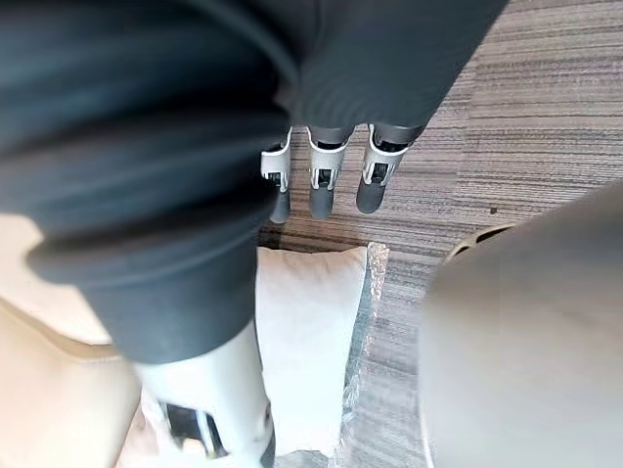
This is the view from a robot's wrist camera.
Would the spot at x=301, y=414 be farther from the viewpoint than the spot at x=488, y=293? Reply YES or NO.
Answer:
YES
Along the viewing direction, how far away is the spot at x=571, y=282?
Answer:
Approx. 8.6 centimetres
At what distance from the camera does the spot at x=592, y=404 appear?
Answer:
Approx. 7.5 centimetres
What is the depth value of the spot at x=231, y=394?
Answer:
Approx. 7.4 centimetres
